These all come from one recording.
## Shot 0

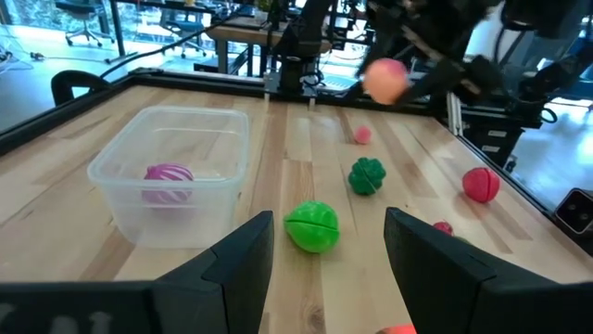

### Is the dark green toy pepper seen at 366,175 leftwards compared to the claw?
no

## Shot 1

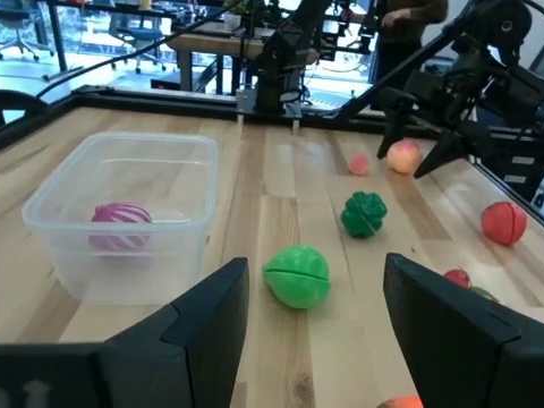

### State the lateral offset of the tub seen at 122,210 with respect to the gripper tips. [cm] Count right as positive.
-14.0

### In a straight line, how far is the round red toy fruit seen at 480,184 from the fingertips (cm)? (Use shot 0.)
38.9

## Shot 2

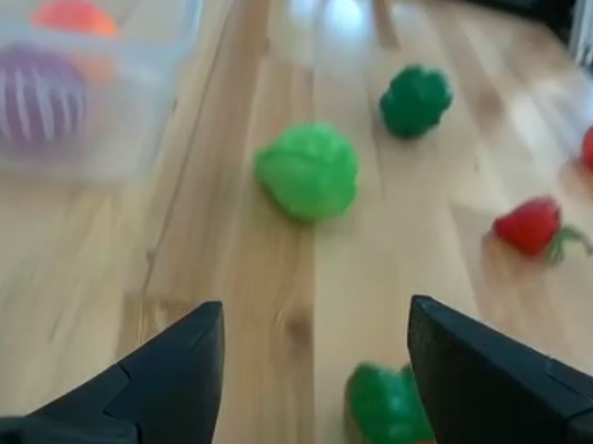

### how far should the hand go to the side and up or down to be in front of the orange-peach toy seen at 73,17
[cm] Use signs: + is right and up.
-12.3, 7.5

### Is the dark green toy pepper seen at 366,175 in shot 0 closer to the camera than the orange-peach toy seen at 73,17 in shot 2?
no

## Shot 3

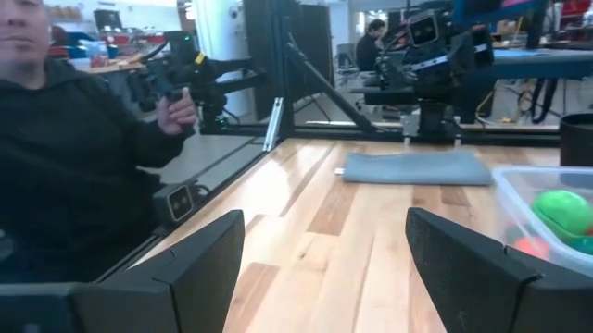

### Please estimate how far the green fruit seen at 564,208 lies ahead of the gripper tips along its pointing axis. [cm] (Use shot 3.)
16.0

